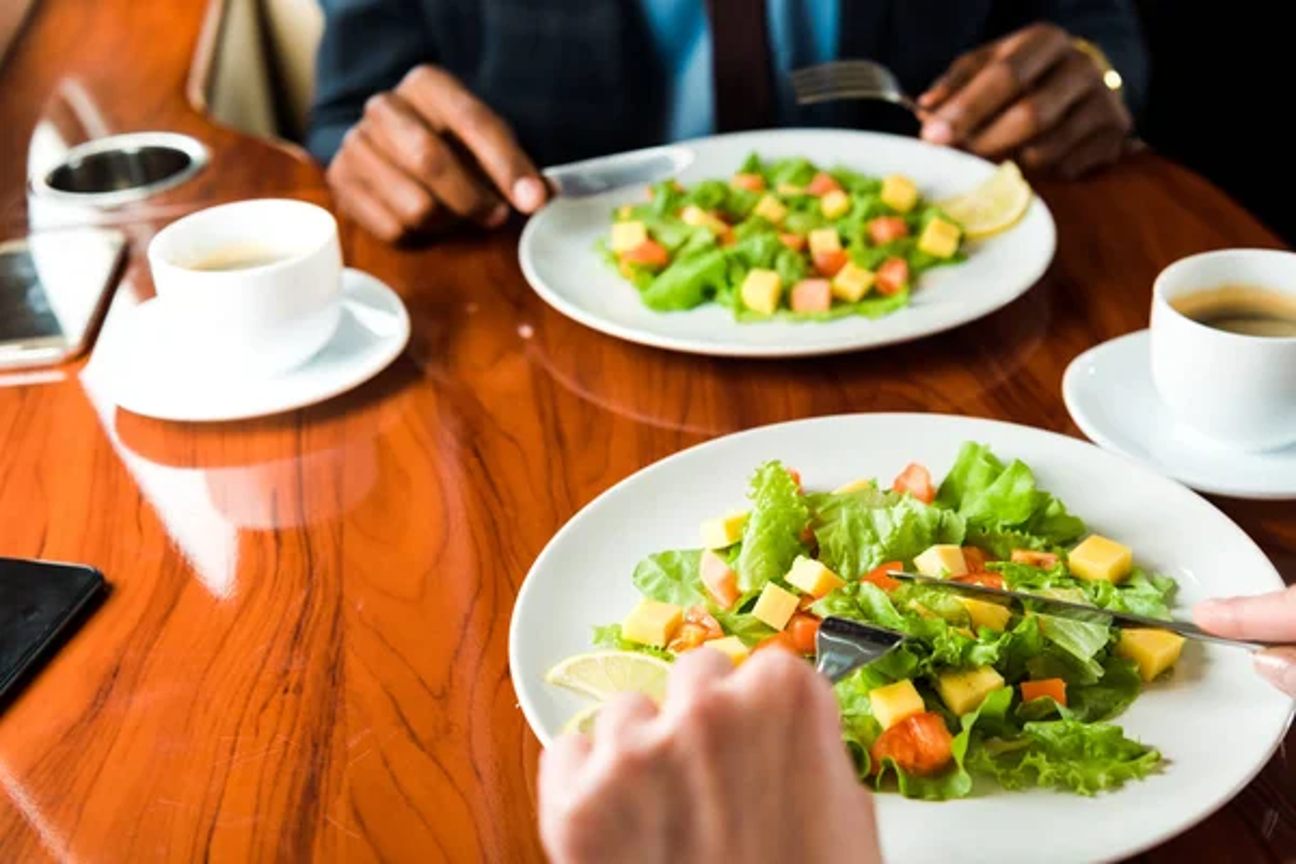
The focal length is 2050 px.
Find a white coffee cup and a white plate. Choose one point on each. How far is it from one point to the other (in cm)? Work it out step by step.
White coffee cup: pixel (249, 292), depth ≈ 94.3 cm
White plate: pixel (716, 325), depth ≈ 99.5 cm
Offset across the image ≈ 21.6 cm
Depth offset = 99.5 − 94.3 = 5.2 cm
Distance = √(offset across the image² + depth offset²) = √(21.6² + 5.2²) = 22.2 cm
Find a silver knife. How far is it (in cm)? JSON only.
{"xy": [1083, 610], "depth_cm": 75.7}
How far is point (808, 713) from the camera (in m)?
0.604
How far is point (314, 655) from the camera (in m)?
0.810
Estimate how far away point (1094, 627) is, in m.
0.754
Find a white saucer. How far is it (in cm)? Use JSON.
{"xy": [255, 396], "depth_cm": 95.5}
